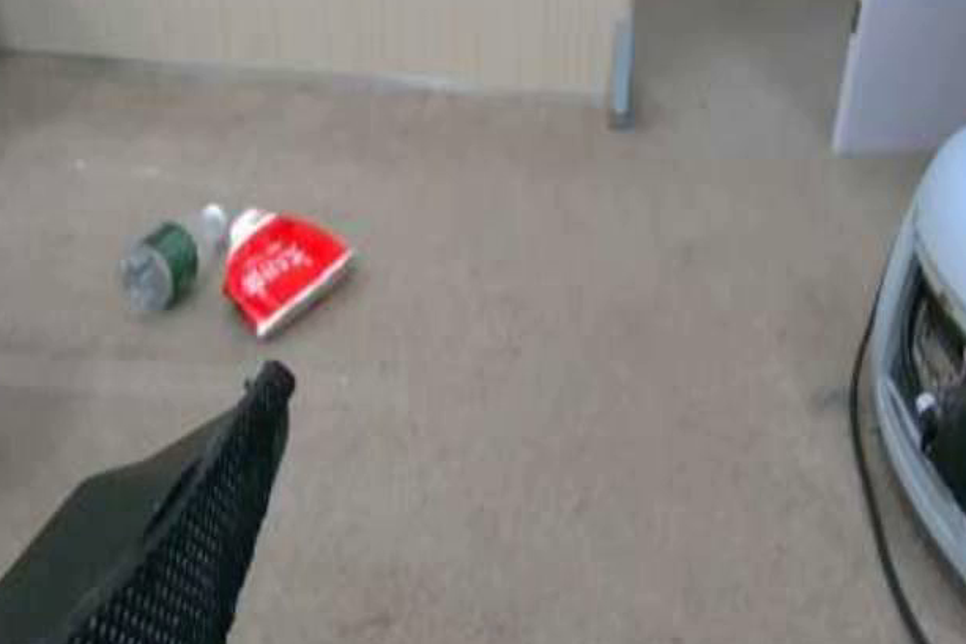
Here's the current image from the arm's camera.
Could you estimate how far the red-and-white snack packet is from the camera in inches? Roughly is fine. Tell me briefly. Somewhere near 35 inches.
Work out how far the bottle is from the camera's viewpoint. I need it in inches. Roughly is fine. Answer in a sentence. The camera is 34 inches from the bottle.
I'm wondering whether the red-and-white snack packet is less wide than 9 inches. yep
